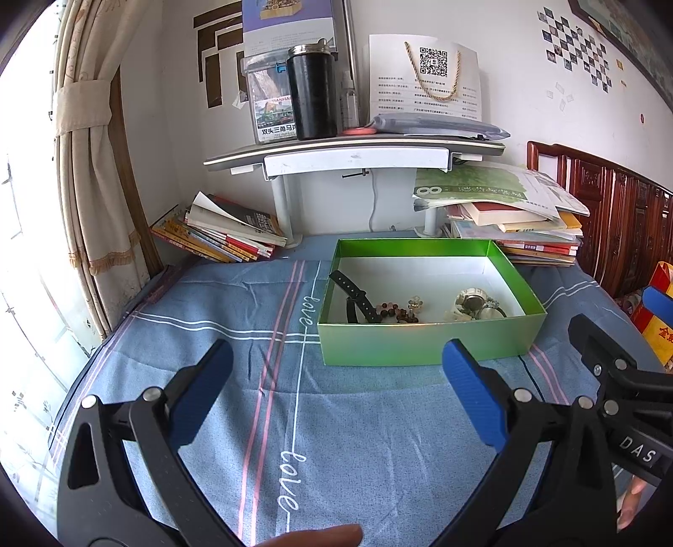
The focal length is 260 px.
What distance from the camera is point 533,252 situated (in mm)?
414

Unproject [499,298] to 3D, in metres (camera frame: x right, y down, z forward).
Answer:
(0.263, 0.050, 0.356)

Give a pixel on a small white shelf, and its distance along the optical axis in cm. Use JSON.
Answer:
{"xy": [357, 155], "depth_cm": 30.3}

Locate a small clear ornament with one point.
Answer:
[414,302]

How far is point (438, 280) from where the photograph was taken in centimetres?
41.6

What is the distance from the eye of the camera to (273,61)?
1.067 ft

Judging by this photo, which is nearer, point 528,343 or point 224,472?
point 224,472

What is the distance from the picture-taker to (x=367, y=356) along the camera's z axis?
28.2 cm

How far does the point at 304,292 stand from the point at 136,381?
0.319 metres

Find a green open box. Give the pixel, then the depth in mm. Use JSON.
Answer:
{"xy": [420, 342], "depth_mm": 261}

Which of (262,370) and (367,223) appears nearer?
(262,370)

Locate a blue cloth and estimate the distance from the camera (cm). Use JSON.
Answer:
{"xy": [357, 442], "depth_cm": 21.2}

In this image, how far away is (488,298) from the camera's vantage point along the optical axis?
317 millimetres

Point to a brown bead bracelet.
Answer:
(397,313)

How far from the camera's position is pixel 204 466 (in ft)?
0.592

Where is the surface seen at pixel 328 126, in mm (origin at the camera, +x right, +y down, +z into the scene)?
(-12, -213, 351)

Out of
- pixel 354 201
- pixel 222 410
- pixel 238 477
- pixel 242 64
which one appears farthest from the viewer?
pixel 354 201

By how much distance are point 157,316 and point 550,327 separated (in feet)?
2.191

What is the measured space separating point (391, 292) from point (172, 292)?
1.432ft

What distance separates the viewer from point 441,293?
0.393 meters

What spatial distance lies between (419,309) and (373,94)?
0.392 meters

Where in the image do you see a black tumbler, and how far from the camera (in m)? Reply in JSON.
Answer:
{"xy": [313, 95], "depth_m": 0.318}

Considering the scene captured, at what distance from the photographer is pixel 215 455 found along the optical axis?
195mm
